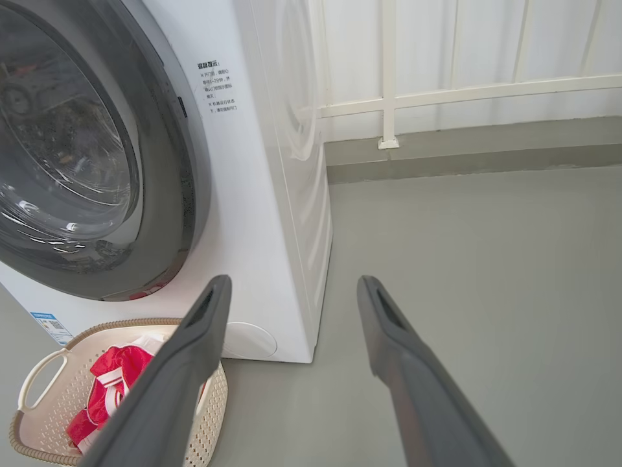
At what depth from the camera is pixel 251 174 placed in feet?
1.217

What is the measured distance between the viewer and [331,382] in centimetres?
56.3

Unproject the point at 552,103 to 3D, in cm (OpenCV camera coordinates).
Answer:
(88.7, -47.7, 119.8)

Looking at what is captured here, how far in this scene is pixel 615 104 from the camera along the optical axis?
1170 mm

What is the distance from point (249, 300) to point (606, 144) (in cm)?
123.9

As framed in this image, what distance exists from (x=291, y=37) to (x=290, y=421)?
0.607 meters

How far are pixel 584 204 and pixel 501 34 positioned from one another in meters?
0.605

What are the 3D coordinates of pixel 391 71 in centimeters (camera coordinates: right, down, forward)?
(27.3, -55.0, 108.7)

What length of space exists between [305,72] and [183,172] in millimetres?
353

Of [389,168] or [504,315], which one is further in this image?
[389,168]

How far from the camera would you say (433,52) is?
110.2 cm

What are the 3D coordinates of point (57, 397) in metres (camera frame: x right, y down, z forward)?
(-0.427, 0.278, 0.491)

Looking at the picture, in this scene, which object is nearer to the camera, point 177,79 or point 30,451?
point 177,79

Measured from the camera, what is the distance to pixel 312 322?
1.932 ft

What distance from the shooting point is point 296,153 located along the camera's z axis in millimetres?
495

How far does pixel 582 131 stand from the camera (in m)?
1.115

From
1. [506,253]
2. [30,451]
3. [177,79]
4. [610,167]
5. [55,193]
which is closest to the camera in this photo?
[177,79]

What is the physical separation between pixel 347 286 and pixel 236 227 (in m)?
0.414

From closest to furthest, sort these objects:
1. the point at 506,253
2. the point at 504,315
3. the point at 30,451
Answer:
1. the point at 30,451
2. the point at 504,315
3. the point at 506,253

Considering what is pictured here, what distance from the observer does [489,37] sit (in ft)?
3.482

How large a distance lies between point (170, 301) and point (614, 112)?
1.599 metres

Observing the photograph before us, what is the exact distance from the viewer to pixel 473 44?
1079mm

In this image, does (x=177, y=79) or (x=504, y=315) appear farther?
(x=504, y=315)
